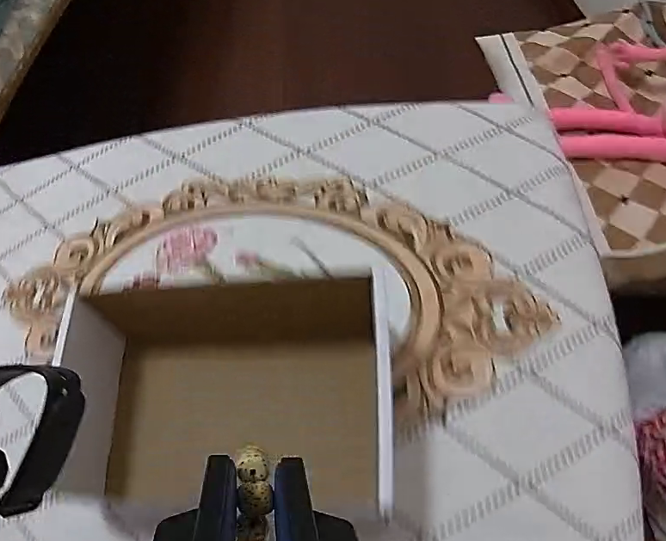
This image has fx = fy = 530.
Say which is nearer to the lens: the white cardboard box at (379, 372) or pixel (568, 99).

The white cardboard box at (379, 372).

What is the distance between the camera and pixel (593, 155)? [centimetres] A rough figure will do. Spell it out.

Sixty-seven centimetres.

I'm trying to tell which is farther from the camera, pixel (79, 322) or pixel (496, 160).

Pixel (496, 160).

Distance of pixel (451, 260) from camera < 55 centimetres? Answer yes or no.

Yes.

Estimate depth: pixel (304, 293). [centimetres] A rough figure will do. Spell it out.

Twenty-nine centimetres.

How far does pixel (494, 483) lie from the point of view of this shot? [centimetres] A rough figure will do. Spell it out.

Twenty-eight centimetres.

